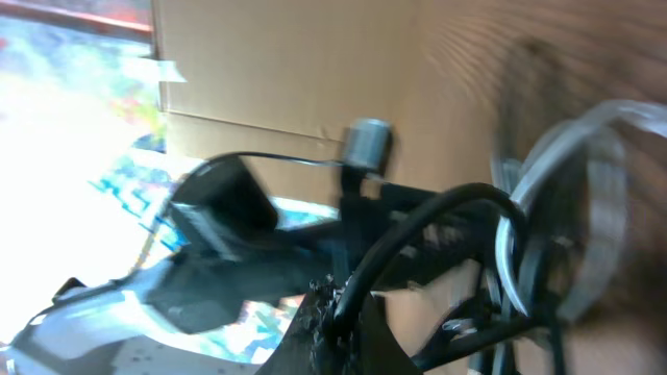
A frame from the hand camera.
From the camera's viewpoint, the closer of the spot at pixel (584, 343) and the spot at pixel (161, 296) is the spot at pixel (584, 343).
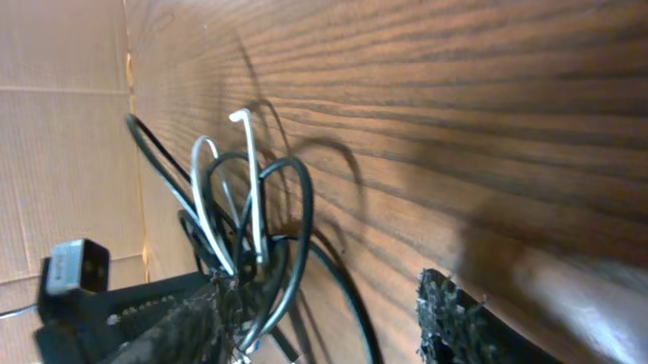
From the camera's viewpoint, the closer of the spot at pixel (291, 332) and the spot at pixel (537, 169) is the spot at pixel (537, 169).
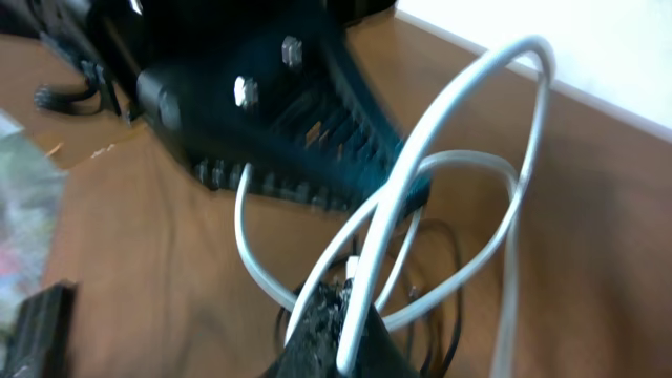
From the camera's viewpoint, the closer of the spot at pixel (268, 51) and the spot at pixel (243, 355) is the spot at pixel (268, 51).
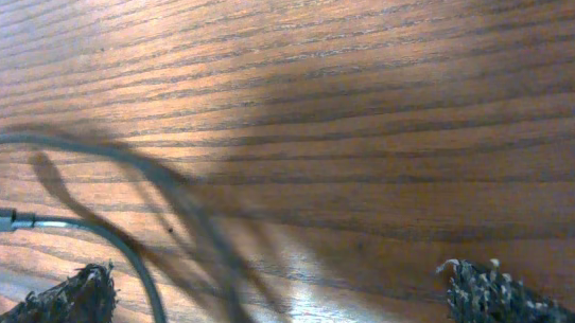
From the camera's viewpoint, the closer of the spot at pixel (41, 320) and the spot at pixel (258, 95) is the spot at pixel (41, 320).
